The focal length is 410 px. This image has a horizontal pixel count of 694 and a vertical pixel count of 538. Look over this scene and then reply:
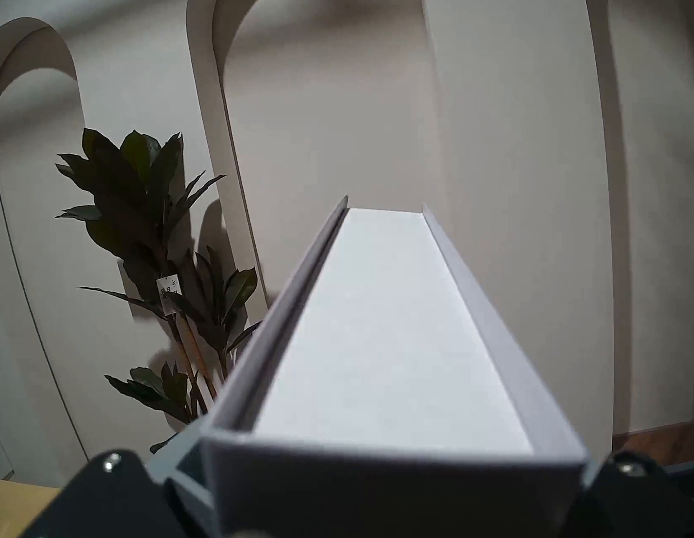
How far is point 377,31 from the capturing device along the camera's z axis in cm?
138.8

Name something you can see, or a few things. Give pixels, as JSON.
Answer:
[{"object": "taller book", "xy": [394, 343]}]

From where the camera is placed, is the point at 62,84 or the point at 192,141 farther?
the point at 62,84

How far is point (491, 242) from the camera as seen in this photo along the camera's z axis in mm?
1303

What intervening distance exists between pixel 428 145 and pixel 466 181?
250 mm

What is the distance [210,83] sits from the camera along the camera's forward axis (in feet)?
4.767

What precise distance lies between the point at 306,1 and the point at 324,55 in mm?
211

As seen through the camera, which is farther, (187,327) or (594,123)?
(187,327)

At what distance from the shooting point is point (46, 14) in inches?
54.83

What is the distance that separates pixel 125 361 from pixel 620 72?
2.394 m

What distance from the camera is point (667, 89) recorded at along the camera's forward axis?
1243mm

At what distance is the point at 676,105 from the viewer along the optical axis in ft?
4.096

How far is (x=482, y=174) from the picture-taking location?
4.137 ft

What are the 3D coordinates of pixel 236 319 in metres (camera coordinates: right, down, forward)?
(-0.410, 0.184, 1.509)

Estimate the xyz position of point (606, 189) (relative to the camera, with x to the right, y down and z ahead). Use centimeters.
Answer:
(82.7, -25.8, 119.6)

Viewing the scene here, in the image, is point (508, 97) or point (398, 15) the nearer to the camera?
point (508, 97)

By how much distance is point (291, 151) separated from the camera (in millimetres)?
1544

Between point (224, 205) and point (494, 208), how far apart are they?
93.0 cm
